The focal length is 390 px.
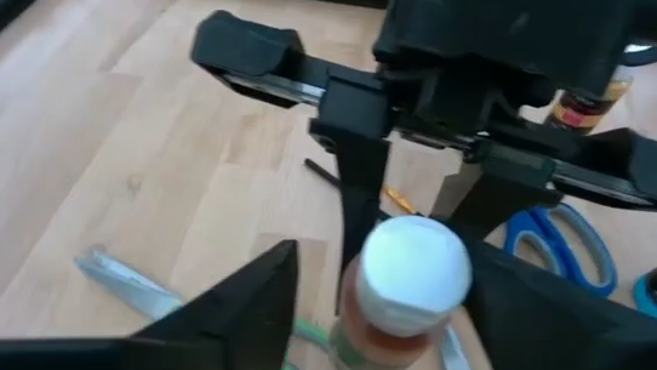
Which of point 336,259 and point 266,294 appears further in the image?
point 336,259

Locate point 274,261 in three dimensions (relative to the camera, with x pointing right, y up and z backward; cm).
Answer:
(-1.2, -1.7, -9.0)

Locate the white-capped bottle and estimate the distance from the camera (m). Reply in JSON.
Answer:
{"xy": [404, 280], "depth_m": 0.092}

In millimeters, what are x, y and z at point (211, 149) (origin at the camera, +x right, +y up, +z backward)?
(-91, 27, -308)

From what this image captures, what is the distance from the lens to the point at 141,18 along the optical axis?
1.308 feet

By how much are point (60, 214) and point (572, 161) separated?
0.306 m

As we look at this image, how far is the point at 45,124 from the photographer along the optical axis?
0.317m

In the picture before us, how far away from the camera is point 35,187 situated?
28.5 centimetres

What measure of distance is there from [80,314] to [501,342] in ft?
0.801

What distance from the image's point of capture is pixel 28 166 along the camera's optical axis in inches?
11.60

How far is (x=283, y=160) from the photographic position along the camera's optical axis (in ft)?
0.997

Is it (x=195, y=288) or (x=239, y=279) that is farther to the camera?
(x=195, y=288)

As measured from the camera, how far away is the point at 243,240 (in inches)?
10.45

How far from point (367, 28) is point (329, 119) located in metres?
0.307

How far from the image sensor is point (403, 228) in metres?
0.101

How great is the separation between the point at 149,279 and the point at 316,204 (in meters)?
0.118

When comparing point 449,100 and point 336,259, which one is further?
point 336,259

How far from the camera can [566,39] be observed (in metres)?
0.079
